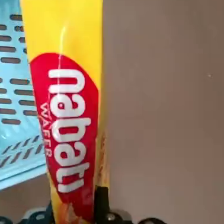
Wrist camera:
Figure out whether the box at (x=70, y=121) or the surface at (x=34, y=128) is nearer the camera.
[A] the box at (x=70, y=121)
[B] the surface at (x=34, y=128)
A
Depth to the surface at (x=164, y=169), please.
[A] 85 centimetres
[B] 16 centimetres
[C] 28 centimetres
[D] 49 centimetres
D
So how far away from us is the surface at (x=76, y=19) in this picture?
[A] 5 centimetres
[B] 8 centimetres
B
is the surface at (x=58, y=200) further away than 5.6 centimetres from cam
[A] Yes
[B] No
A
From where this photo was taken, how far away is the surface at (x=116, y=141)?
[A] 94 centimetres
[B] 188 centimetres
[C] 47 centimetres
C
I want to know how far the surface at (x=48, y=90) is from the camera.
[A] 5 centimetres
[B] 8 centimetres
B
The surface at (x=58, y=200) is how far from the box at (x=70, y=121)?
4 centimetres
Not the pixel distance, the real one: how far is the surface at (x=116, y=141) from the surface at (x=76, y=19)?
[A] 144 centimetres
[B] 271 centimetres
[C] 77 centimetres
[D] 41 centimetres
D
